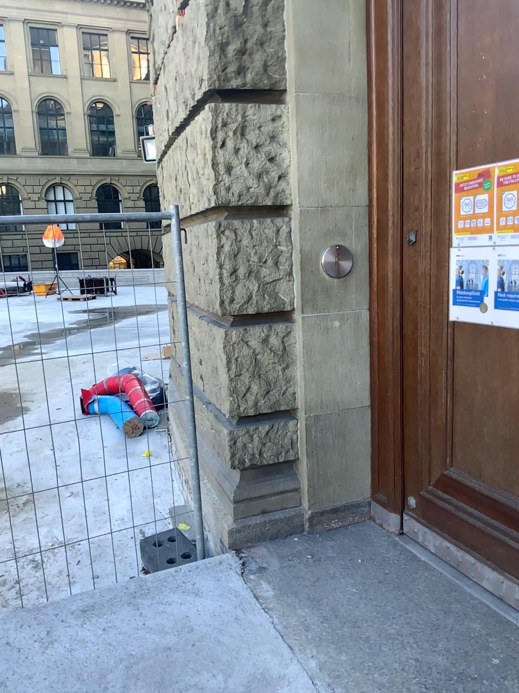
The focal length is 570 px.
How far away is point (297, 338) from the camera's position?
2.80 m

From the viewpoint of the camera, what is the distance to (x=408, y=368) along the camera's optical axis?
2.71 meters

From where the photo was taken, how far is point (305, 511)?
2969 millimetres

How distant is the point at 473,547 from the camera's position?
2.44 m

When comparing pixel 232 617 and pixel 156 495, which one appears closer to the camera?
pixel 232 617

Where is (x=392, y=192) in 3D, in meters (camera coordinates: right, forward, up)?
(0.62, 2.66, 0.68)

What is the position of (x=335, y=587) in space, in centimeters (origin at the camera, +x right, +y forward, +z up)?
(33, 247, -107)

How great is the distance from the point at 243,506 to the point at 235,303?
1057 millimetres

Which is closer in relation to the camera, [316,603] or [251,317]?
[316,603]

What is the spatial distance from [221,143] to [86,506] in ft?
8.85

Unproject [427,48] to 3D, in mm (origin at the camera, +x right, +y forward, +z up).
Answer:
(695, 2357, 1194)

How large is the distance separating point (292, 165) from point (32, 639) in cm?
230

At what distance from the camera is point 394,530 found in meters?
2.88

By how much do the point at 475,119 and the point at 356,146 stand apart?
0.70 metres

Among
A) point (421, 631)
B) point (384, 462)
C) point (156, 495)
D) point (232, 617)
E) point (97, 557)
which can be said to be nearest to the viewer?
point (421, 631)

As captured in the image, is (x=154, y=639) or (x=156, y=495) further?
(x=156, y=495)

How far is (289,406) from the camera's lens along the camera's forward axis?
9.43 ft

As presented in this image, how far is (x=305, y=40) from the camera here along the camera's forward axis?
260cm

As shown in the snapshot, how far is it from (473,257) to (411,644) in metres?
1.48

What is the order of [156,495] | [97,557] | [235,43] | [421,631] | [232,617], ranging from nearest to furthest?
[421,631] → [232,617] → [235,43] → [97,557] → [156,495]

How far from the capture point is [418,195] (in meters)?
2.51

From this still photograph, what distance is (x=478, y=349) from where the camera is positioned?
2.30 meters

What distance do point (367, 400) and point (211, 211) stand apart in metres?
1.25
